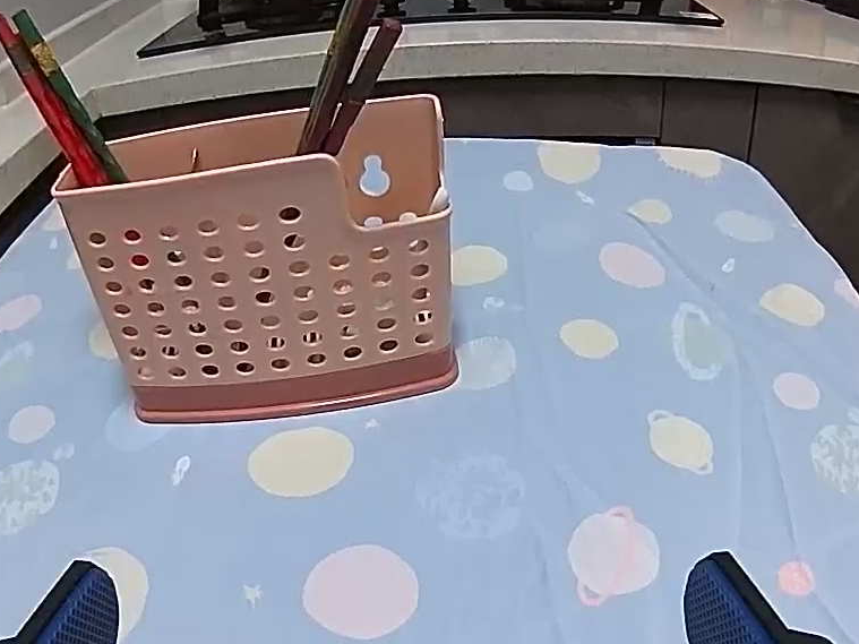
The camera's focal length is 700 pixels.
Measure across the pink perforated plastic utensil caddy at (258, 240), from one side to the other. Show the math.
Actual span ≈ 15.8 cm
Edge pixels: (242, 118), (282, 414)
Span in the image = √((282 − 242)² + (414 − 118)²) = 299 px
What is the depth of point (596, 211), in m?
0.499
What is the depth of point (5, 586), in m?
0.294
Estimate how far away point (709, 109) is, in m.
0.732
